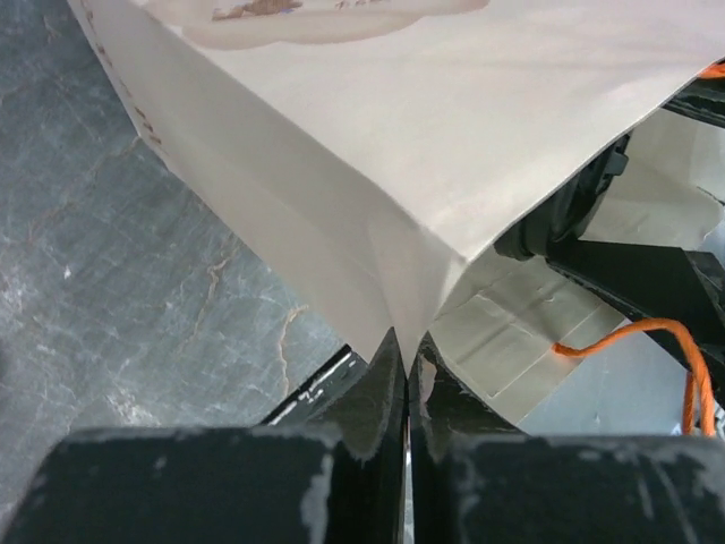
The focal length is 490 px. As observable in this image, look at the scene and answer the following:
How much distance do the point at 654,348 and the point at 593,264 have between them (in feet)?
1.718

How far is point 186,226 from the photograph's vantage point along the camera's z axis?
0.331 m

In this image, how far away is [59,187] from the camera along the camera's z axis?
0.975 ft

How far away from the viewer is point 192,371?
34.5cm

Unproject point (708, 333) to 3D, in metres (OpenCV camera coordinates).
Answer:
(0.130, 0.023, 0.170)

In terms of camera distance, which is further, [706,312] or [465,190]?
[706,312]

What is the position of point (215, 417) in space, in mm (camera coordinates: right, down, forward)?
(-102, 103, 358)

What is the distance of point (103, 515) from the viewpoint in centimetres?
3.2

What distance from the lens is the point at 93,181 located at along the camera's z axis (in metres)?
0.304

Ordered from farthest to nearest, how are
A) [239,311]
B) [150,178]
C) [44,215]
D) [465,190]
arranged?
[239,311]
[150,178]
[44,215]
[465,190]

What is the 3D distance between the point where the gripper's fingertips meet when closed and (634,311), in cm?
9.9

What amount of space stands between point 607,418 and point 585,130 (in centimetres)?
59.1

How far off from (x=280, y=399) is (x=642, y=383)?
19.55 inches

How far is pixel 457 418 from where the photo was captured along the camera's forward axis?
0.077 metres

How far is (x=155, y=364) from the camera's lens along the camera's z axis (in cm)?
33.4

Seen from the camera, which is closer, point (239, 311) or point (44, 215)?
point (44, 215)

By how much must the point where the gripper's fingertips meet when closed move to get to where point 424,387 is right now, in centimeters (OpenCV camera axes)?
(-0.2, 0.3, -5.4)

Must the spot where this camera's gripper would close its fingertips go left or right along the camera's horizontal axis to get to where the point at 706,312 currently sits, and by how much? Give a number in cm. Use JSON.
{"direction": "right", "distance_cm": 12.0}

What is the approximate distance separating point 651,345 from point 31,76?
2.240 feet

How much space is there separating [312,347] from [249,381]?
2.03 inches

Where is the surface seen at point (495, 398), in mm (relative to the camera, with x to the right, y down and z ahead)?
(53, 50, 190)

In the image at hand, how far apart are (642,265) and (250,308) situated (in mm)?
257

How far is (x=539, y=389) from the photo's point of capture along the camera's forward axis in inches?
7.65

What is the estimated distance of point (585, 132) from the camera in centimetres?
9.9

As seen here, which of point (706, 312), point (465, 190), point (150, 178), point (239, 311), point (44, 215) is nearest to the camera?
point (465, 190)

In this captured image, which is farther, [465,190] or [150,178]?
[150,178]

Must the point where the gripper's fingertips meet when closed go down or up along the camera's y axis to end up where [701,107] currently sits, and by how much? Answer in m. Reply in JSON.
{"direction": "up", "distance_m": 0.066}
